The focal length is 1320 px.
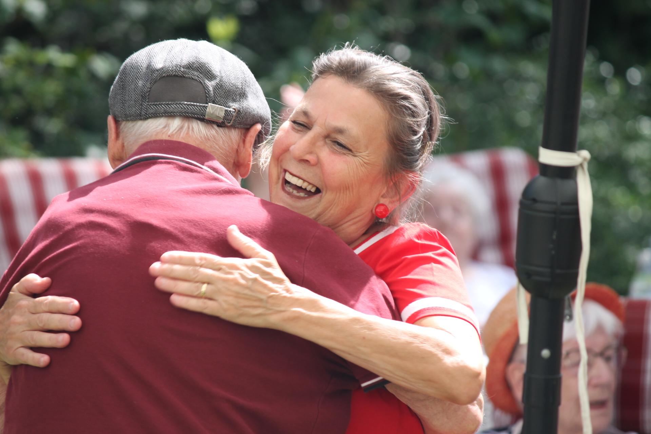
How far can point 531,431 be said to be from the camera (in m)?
2.66

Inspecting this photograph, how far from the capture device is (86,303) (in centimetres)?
253

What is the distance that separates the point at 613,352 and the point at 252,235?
386 centimetres

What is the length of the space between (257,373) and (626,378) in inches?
175

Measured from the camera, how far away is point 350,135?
3.50 m

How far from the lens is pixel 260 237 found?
269 centimetres

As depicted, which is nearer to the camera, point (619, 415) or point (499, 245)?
point (619, 415)

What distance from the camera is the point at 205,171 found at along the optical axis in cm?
280

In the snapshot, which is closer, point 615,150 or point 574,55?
point 574,55

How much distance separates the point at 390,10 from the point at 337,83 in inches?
353

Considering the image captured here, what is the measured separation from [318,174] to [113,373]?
4.24 feet

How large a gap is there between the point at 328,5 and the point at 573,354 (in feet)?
23.4

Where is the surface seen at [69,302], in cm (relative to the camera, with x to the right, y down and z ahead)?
(-49, 16, 254)

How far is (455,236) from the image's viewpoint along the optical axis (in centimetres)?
923

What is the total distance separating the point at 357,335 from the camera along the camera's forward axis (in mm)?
2652

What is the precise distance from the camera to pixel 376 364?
8.82 ft

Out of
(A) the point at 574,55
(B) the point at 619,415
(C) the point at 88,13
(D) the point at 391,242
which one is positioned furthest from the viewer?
(C) the point at 88,13

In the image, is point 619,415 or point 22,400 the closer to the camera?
point 22,400

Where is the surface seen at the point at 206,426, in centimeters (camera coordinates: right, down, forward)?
(-23, 40, 250)

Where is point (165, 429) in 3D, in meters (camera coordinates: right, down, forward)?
(-0.30, 0.40, 2.46)

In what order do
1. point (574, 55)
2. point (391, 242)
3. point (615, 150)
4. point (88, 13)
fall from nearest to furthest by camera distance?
point (574, 55) → point (391, 242) → point (88, 13) → point (615, 150)

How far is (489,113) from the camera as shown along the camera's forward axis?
1305cm

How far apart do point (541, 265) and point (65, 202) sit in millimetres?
978
